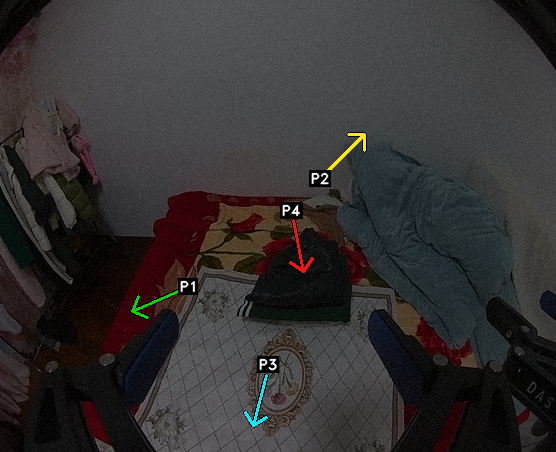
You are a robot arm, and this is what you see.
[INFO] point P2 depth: 118.1 centimeters
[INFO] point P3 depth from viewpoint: 50.1 centimeters
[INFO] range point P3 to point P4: 53.3 centimeters
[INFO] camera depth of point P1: 79.0 centimeters
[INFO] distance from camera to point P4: 75.5 centimeters
